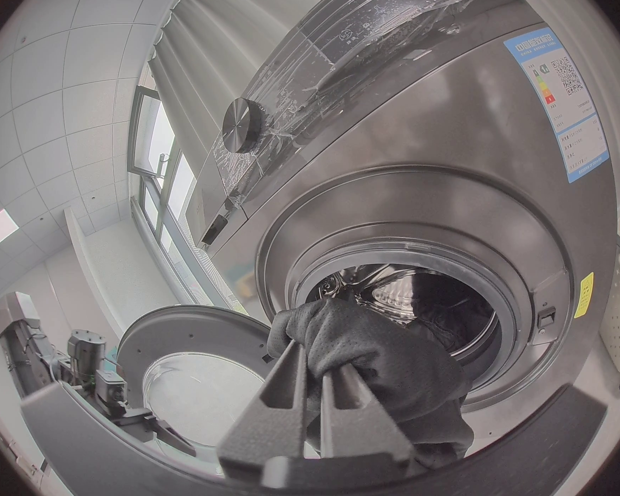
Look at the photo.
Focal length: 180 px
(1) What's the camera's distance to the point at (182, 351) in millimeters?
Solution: Estimated at 271 millimetres.
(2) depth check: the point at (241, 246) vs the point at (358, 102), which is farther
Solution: The point at (241, 246) is deeper.
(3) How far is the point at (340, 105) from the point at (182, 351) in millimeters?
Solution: roughly 426 millimetres
